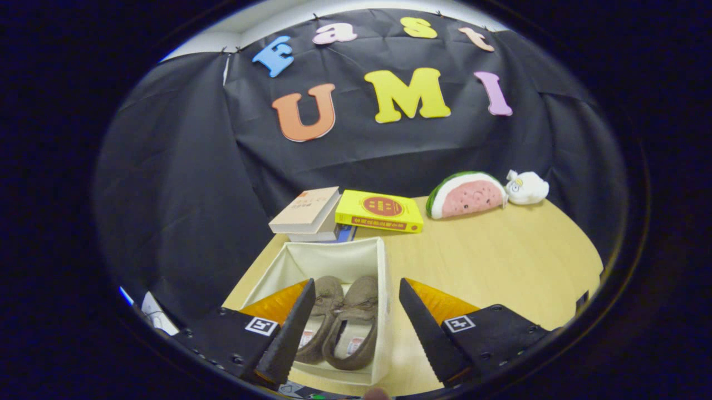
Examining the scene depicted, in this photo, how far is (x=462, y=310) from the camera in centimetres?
7.5

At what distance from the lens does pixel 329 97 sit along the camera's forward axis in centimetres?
71.6

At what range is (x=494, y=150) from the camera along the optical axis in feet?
2.27

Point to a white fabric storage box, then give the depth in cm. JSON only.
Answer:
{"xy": [334, 261], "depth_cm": 31.4}

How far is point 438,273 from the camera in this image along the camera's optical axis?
1.123ft

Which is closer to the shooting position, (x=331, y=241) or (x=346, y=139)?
(x=331, y=241)

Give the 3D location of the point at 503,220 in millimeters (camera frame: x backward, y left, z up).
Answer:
(-460, -511, -77)

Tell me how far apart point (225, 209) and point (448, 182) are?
3.466 ft

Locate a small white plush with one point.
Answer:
(525,187)

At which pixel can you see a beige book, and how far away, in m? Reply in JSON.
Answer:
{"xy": [305, 211], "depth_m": 0.583}

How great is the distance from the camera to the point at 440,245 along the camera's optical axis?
0.44m

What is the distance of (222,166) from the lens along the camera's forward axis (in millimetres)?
762

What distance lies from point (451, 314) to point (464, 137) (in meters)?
0.89

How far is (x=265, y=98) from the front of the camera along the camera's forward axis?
734 mm

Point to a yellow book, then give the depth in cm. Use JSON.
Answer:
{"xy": [379, 210], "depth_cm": 54.7}

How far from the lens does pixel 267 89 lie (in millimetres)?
709

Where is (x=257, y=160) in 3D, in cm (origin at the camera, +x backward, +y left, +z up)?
(-87.5, 55.4, 25.6)

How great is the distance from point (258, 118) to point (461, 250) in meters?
1.12

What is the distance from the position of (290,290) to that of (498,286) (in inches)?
15.77

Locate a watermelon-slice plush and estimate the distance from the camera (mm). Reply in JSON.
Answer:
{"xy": [467, 195], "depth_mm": 509}

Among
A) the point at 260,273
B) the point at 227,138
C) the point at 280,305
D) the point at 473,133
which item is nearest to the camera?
the point at 280,305

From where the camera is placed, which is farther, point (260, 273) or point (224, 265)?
point (224, 265)
